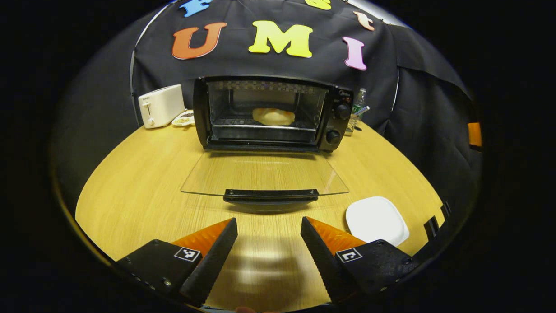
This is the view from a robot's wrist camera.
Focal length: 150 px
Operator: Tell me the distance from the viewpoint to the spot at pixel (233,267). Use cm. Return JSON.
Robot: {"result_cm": 11.5}
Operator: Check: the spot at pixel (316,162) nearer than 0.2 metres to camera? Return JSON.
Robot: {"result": false}
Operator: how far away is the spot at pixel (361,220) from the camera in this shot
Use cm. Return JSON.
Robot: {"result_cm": 17.7}
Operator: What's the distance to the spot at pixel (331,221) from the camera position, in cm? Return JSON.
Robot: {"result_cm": 18.5}
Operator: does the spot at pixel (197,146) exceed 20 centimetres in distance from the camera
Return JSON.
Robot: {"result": true}
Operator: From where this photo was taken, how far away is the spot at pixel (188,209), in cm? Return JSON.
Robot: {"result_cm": 17.4}
